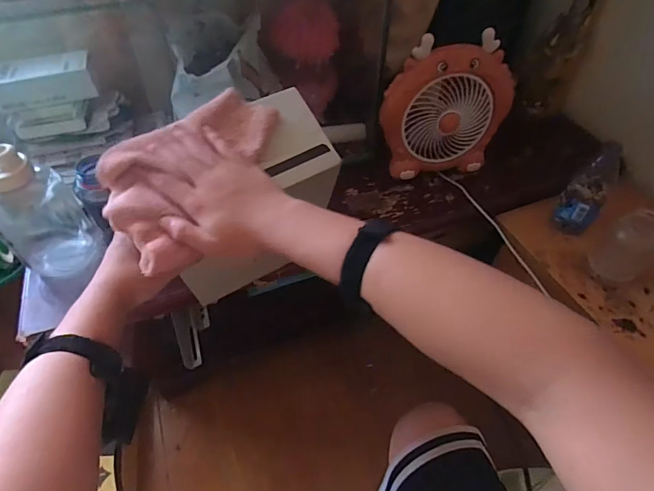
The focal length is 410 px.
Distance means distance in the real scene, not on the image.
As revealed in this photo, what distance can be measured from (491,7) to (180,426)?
1291 mm

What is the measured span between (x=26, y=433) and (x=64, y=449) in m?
0.025

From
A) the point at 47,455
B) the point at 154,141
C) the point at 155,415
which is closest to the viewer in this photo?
the point at 47,455

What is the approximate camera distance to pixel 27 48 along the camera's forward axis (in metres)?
0.863

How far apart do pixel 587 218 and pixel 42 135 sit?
109.3 centimetres

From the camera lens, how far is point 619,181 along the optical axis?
74.7 centimetres

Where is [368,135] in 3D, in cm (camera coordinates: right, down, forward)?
(9.1, -24.1, 89.7)

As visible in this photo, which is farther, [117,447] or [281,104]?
[281,104]

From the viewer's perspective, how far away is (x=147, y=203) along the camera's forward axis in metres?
0.408

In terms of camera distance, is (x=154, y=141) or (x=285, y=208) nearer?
(x=285, y=208)

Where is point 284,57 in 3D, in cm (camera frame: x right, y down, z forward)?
(-9.3, -40.7, 88.5)

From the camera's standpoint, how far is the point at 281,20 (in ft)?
2.856

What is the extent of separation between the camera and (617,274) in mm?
725

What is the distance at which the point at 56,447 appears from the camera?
26.0 centimetres

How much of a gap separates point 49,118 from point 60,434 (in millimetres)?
761

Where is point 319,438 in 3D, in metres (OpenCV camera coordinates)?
(-0.019, 0.476, 1.015)

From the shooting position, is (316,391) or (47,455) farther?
(316,391)

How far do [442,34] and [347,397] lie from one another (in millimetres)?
995

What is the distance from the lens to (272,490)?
937 mm

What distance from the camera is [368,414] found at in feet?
3.442

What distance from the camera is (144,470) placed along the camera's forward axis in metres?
0.968

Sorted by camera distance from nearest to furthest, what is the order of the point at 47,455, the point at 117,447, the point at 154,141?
the point at 47,455, the point at 117,447, the point at 154,141

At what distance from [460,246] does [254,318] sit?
588 mm
